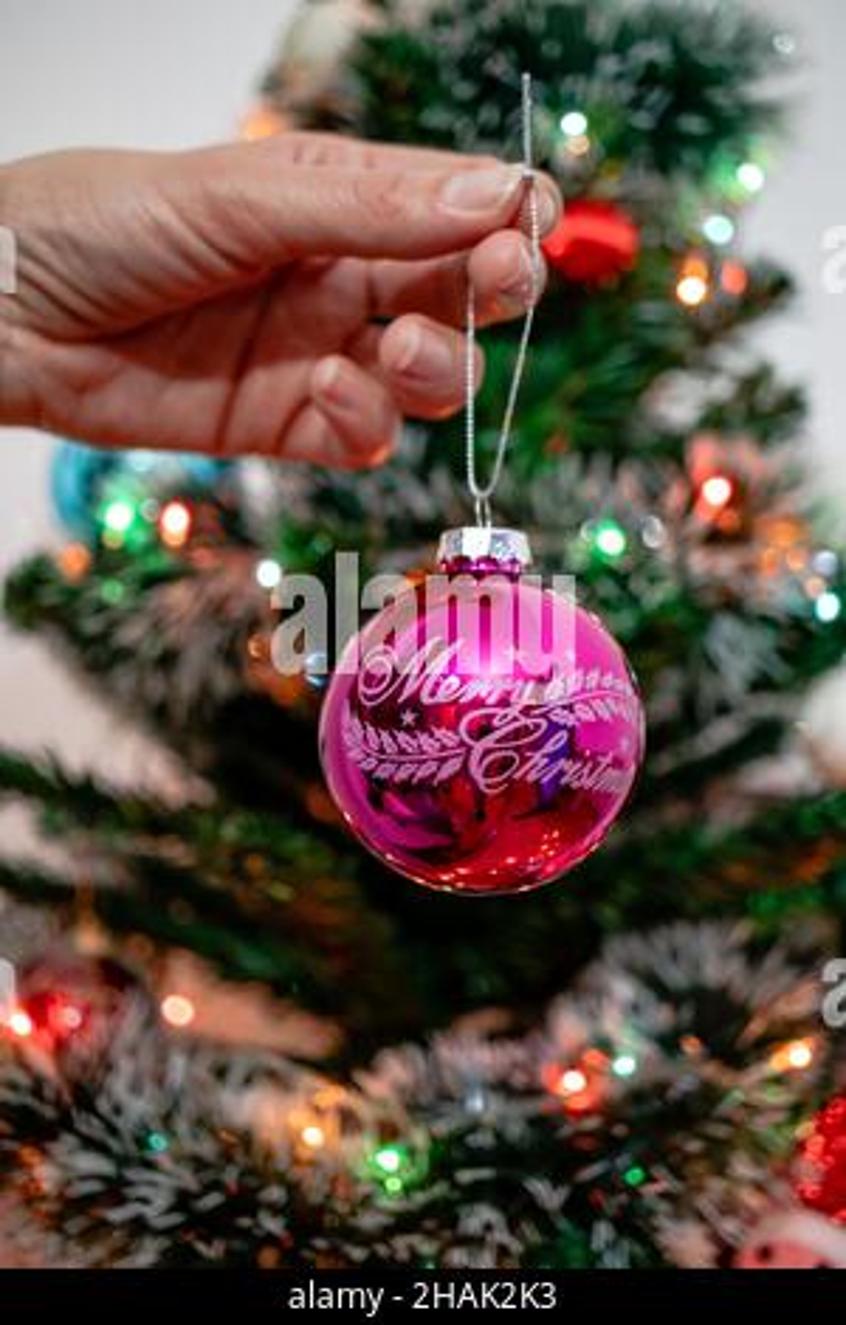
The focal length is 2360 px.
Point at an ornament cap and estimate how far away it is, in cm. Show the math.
Pixel: (483, 545)
Opposite edges: (438, 545), (528, 548)
Apparent size = sqrt((528 - 438)**2 + (548 - 545)**2) = 90 px
True size ~ 1.8 cm
Depth = focal length * true size / apparent size = 2360 * 1.8 / 90 = 47.2 cm
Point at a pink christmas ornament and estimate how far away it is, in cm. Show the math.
Pixel: (483, 725)
Opposite edges: (475, 892), (492, 531)
Apparent size = sqrt((492 - 475)**2 + (892 - 531)**2) = 361 px
True size ~ 6.9 cm
Depth = focal length * true size / apparent size = 2360 * 6.9 / 361 = 45.1 cm
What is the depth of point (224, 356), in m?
0.60
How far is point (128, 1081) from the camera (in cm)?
62.5
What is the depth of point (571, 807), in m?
0.45
